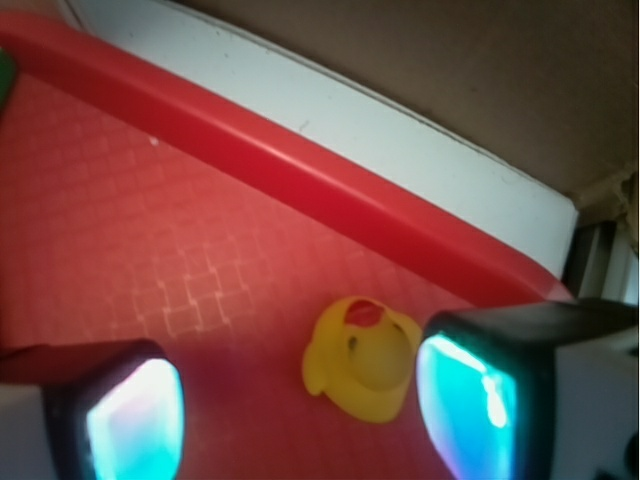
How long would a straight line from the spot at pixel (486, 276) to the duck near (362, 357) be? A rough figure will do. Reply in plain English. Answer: About 5cm.
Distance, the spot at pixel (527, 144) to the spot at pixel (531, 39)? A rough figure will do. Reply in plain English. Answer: roughly 4cm
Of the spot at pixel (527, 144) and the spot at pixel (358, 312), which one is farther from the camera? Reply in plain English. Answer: The more distant is the spot at pixel (527, 144).
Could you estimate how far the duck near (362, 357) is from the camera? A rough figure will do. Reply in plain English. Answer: Around 8cm.
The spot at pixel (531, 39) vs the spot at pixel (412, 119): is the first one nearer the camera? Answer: yes
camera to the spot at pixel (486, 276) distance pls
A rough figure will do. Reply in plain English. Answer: 10cm, roughly.
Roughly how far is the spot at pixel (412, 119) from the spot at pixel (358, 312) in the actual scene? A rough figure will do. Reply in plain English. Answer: Straight line: 8cm.
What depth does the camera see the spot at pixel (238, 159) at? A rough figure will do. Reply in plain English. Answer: It's roughly 10cm from the lens.
